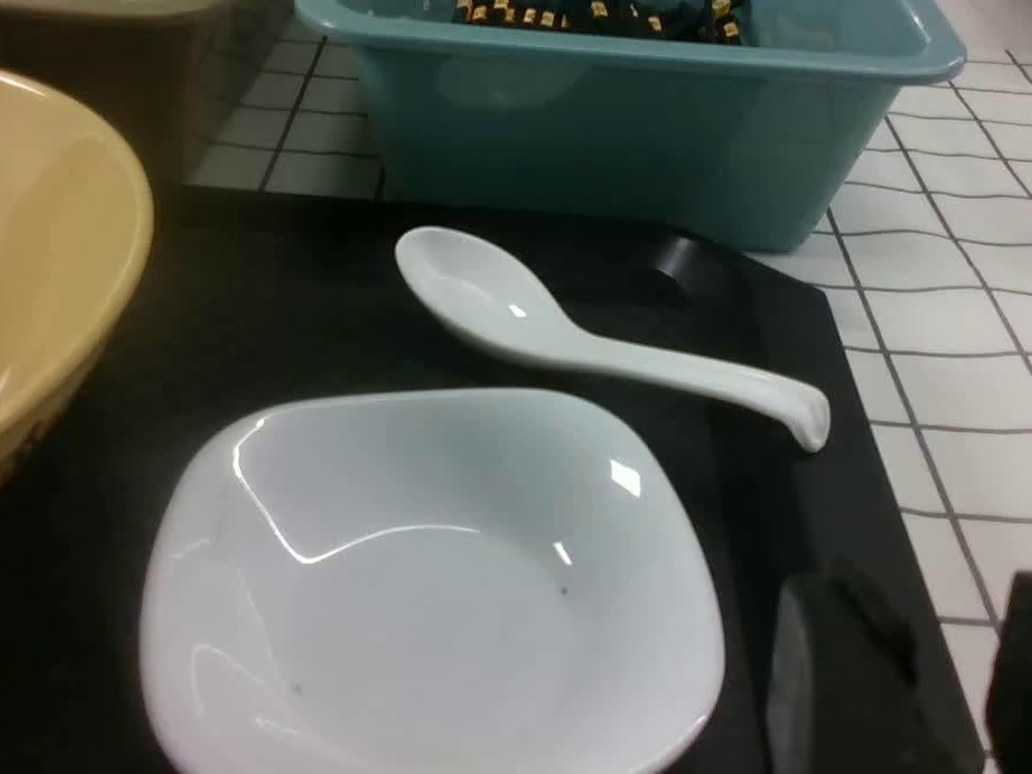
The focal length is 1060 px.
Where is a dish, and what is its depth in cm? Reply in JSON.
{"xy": [424, 586], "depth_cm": 27.8}
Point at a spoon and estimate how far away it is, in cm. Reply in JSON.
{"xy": [587, 349], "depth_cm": 33.8}
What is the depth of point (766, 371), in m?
0.310
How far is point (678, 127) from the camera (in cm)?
38.0
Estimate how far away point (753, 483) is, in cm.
30.5
